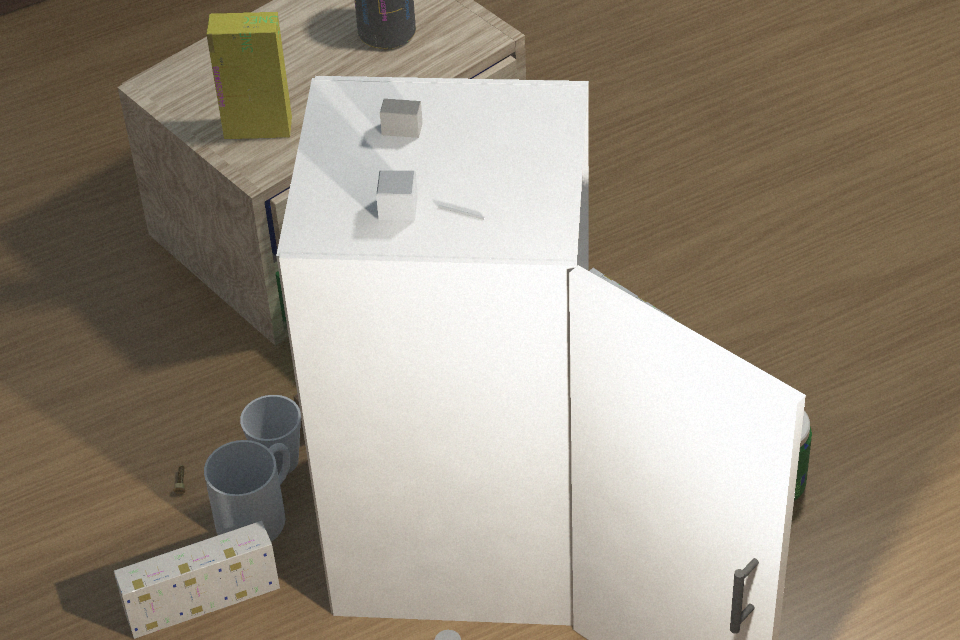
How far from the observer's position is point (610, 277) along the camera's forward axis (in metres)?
3.012

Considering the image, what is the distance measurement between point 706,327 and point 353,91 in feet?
2.592

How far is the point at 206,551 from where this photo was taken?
2589mm

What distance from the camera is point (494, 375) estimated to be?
7.475 feet

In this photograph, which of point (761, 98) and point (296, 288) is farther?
point (761, 98)

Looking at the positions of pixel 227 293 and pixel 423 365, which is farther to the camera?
pixel 227 293

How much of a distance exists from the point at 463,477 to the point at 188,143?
689 millimetres

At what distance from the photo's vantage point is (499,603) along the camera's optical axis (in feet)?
8.472

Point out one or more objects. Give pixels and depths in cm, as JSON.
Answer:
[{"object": "mug", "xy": [244, 477], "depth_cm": 273.7}]

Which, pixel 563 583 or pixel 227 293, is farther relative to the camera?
pixel 227 293

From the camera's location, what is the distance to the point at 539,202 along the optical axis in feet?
7.265

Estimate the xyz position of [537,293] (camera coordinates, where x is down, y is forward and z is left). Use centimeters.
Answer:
(-2.7, 218.1, -5.9)

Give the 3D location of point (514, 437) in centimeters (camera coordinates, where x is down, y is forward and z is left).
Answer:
(13.0, 235.1, -3.8)

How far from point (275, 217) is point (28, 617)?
0.602m

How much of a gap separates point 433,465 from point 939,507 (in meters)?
0.715

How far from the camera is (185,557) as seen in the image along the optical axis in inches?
101.73

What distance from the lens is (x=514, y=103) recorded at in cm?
232.4

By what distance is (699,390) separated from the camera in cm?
210.9
